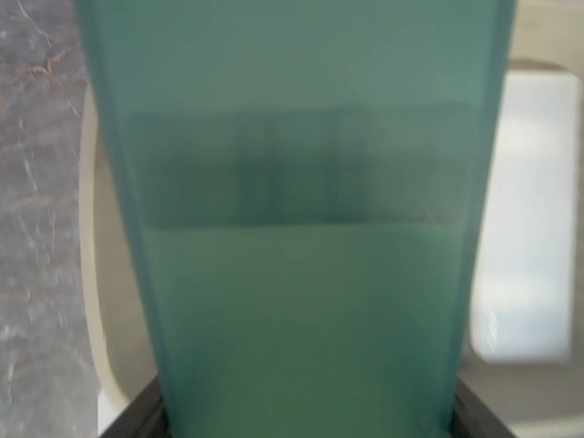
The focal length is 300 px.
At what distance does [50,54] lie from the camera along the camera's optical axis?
22.7cm

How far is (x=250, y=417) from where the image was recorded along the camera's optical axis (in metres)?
0.07

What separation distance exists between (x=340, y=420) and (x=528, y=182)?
0.728 ft

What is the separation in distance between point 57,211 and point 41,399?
0.462 ft

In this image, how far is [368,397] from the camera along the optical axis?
0.07 m

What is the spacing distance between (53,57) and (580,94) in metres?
0.38

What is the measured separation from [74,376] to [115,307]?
107mm

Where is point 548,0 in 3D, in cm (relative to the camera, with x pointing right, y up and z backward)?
(15.7, 12.5, -17.2)

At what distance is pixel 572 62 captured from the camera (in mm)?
188

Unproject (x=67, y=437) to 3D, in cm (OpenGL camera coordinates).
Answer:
(-17.8, -16.2, -25.0)

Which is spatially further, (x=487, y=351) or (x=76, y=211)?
(x=76, y=211)

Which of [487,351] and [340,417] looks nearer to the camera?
[340,417]

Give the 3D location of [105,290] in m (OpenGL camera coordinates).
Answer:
(-0.111, -0.040, -0.183)

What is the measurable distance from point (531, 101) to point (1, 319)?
428 mm

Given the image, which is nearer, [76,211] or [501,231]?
[501,231]

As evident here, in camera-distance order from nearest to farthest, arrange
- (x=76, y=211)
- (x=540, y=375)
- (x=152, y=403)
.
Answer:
(x=152, y=403), (x=540, y=375), (x=76, y=211)

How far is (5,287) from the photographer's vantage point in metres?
0.24

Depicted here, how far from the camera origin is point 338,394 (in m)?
0.07

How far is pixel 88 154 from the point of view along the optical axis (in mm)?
172

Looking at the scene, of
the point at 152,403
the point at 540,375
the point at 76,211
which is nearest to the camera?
the point at 152,403

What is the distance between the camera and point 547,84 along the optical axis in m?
0.20

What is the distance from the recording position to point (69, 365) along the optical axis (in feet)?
0.81

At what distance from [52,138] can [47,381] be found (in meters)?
0.18
